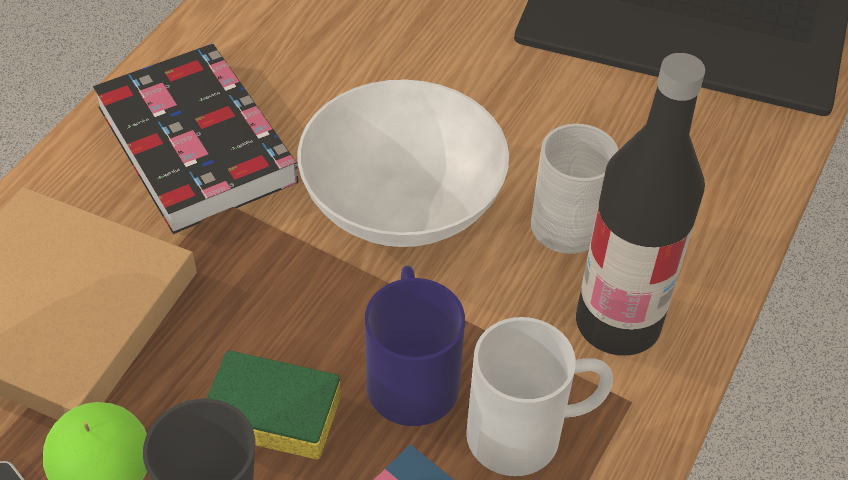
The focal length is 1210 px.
- From where this photo was taken, how far away is the sponge at [280, 401]? Reply in plain English.
- Measured from the camera, the sponge at [280, 401] is 0.969 m away.
- Can you tell if the box at [77, 300] is more than 0.6 m away from the camera? Reply YES or NO.
- YES.
- In the actual world, the mug at [414, 332] is how far from the book at [195, 137]? Reply in plain English.
- The direct distance between the mug at [414, 332] and the book at [195, 137] works out to 0.305 m.
